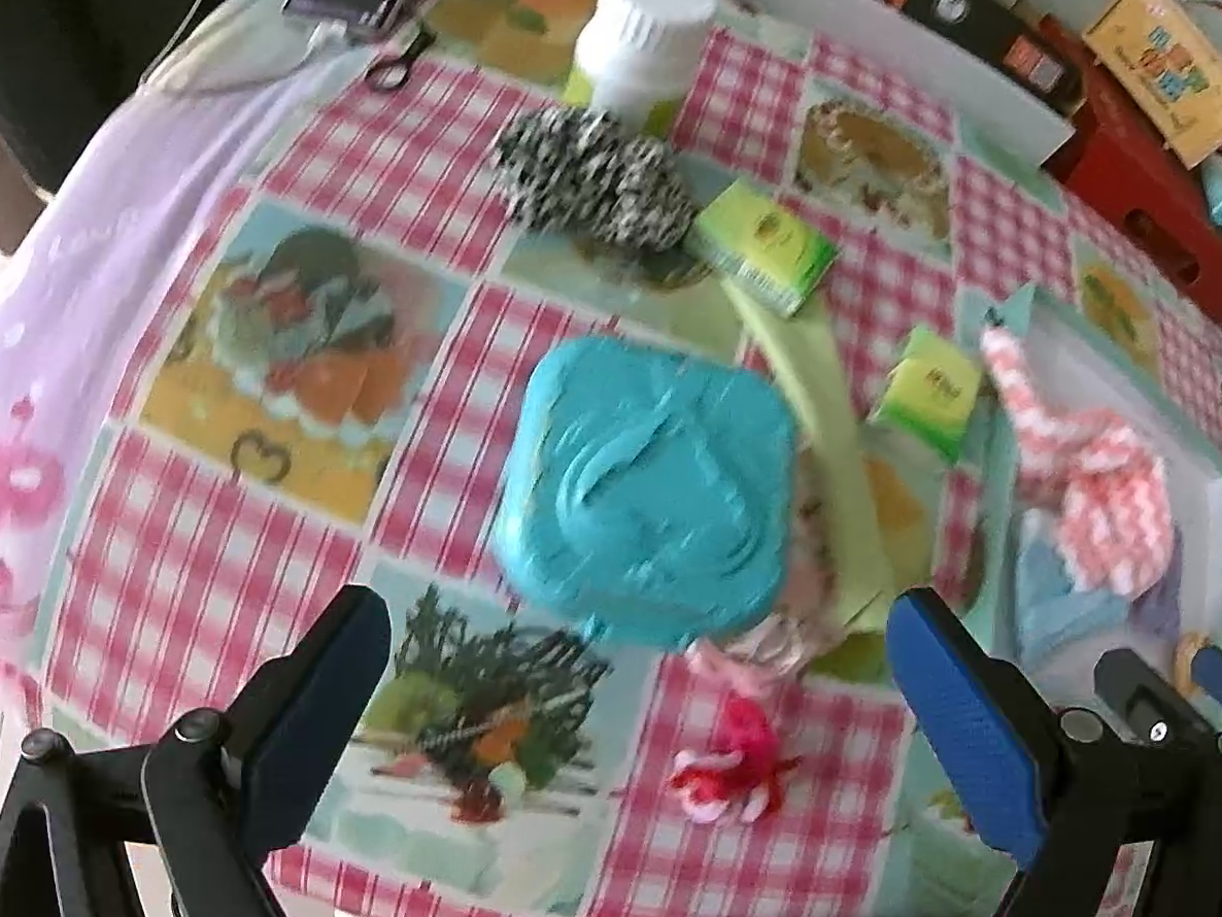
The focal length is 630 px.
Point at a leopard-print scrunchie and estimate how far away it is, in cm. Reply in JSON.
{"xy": [595, 188], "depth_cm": 27.0}
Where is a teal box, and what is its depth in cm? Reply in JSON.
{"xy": [647, 491], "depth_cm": 16.7}
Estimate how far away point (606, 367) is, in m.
0.177
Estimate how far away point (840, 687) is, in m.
0.249
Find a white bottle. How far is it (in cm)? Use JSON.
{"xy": [642, 29], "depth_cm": 22.6}
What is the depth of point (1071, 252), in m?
0.396
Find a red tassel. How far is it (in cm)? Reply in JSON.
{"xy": [734, 759], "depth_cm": 20.6}
